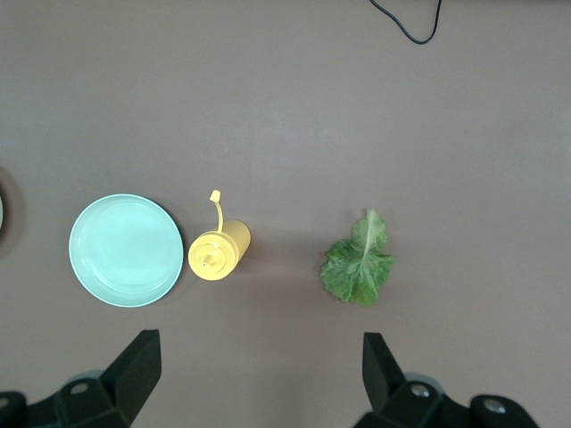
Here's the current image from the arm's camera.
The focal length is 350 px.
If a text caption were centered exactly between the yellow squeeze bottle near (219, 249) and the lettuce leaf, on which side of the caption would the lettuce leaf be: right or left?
right
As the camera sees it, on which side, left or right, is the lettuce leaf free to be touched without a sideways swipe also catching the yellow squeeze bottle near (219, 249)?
right
